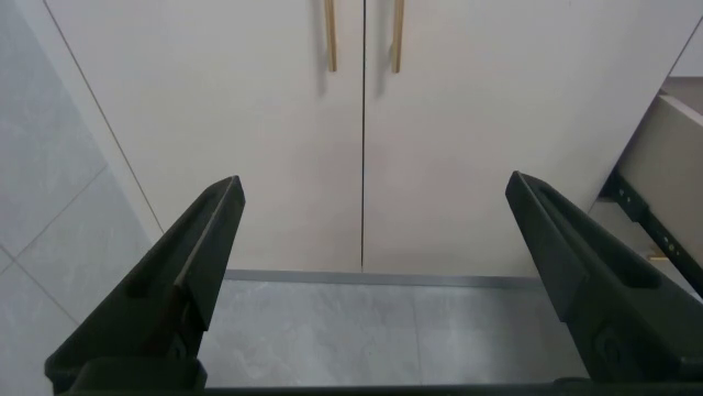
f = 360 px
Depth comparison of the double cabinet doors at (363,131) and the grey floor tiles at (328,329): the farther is the grey floor tiles.
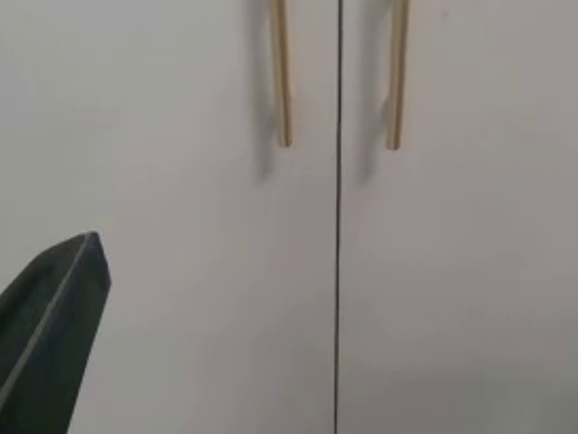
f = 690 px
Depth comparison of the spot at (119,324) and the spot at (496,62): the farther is the spot at (119,324).
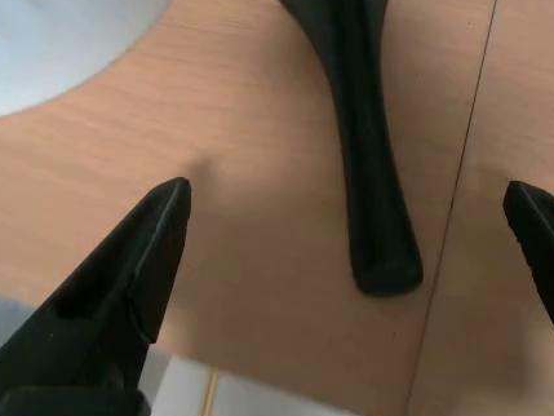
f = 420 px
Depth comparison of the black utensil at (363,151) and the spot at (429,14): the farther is the spot at (429,14).
